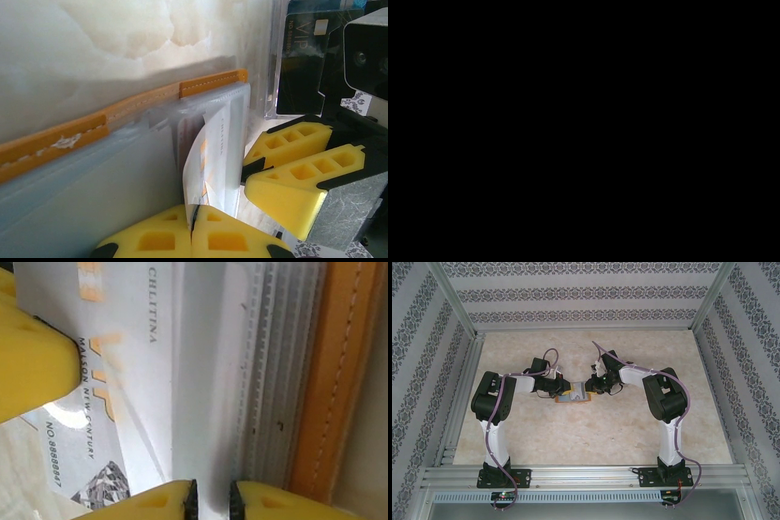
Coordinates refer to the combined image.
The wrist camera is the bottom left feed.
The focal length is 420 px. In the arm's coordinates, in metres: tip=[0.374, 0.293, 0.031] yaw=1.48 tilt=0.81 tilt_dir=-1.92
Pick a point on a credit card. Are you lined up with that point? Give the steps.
Credit card: at (127, 326)
Going straight down, the gripper lands at: (216, 500)
Offset right in the picture ~ -0.026 m
Offset up in the picture ~ 0.036 m
Picture right, in the arm's axes = (cos(yaw), sin(yaw)) = (cos(1.48), sin(1.48)) = (0.091, 0.996)
Picture up, in the arm's axes = (-sin(yaw), cos(yaw)) = (-0.996, 0.091)
Move = offset right * picture right + offset up * picture up = -0.026 * (0.091, 0.996) + 0.036 * (-0.996, 0.091) = (-0.038, -0.023) m
New position = tip + move = (0.374, 0.293) + (-0.038, -0.023) = (0.336, 0.270) m
Distance to move = sqrt((-0.038)**2 + (-0.023)**2) = 0.044 m
Lined up (within 0.02 m)? 0.044 >= 0.02, so no
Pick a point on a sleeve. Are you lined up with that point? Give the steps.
Sleeve: at (208, 358)
Going straight down, the gripper lands at: (216, 500)
Offset right in the picture ~ 0.000 m
Offset up in the picture ~ 0.033 m
Picture right, in the arm's axes = (cos(yaw), sin(yaw)) = (cos(1.48), sin(1.48)) = (0.091, 0.996)
Picture up, in the arm's axes = (-sin(yaw), cos(yaw)) = (-0.996, 0.091)
Move = offset right * picture right + offset up * picture up = 0.000 * (0.091, 0.996) + 0.033 * (-0.996, 0.091) = (-0.033, 0.003) m
New position = tip + move = (0.374, 0.293) + (-0.033, 0.003) = (0.341, 0.296) m
Distance to move = sqrt((-0.033)**2 + 0.003**2) = 0.033 m
Lined up (within 0.02 m)? 0.033 >= 0.02, so no
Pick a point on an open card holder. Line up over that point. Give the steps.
Open card holder: at (353, 347)
Going straight down, the gripper lands at: (216, 500)
Offset right in the picture ~ 0.023 m
Offset up in the picture ~ 0.037 m
Picture right, in the arm's axes = (cos(yaw), sin(yaw)) = (cos(1.48), sin(1.48)) = (0.091, 0.996)
Picture up, in the arm's axes = (-sin(yaw), cos(yaw)) = (-0.996, 0.091)
Move = offset right * picture right + offset up * picture up = 0.023 * (0.091, 0.996) + 0.037 * (-0.996, 0.091) = (-0.035, 0.026) m
New position = tip + move = (0.374, 0.293) + (-0.035, 0.026) = (0.339, 0.319) m
Distance to move = sqrt((-0.035)**2 + 0.026**2) = 0.044 m
Already lined up (within 0.02 m)? 0.044 >= 0.02, so no
